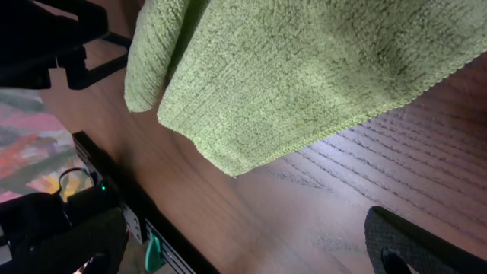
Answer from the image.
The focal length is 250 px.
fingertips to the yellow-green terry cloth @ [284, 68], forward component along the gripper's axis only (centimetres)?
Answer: 5.8cm
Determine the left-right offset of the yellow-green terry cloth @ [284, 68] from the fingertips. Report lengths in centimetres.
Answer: right by 2.2cm
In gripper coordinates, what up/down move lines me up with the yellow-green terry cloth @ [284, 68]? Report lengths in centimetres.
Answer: up by 5.0cm
